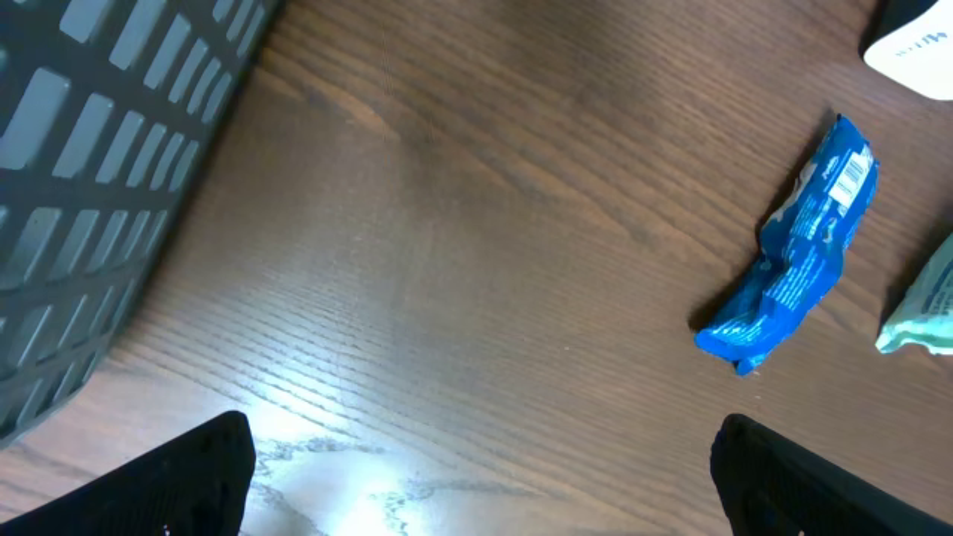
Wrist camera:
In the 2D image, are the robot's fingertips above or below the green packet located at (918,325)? below
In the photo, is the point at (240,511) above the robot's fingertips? no
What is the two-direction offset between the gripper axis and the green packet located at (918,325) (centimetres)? 31.3 centimetres to the right and 11.4 centimetres down
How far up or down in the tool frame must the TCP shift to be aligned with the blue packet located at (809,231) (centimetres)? 3.8 centimetres down
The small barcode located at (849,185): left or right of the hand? right
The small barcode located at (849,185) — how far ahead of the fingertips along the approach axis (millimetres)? approx. 228 millimetres
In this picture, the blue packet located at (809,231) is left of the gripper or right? right
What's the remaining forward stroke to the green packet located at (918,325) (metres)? approx. 0.218 metres
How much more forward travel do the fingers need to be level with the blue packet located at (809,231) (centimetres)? approx. 20.9 centimetres
